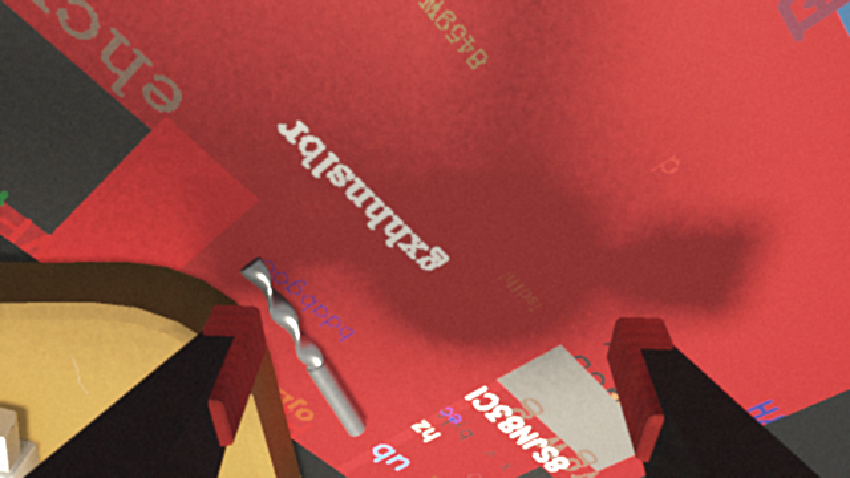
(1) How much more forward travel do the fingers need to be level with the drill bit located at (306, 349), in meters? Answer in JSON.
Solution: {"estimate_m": 0.020}
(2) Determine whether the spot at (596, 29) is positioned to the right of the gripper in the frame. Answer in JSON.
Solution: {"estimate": true}
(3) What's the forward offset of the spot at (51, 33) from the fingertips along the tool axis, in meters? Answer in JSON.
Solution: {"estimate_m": 0.028}
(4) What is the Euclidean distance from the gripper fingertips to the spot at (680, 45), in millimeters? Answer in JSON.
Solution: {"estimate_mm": 76}
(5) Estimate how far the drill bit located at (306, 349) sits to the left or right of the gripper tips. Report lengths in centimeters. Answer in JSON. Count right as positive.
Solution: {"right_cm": -3.5}
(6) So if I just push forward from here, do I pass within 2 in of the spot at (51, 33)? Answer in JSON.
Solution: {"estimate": false}
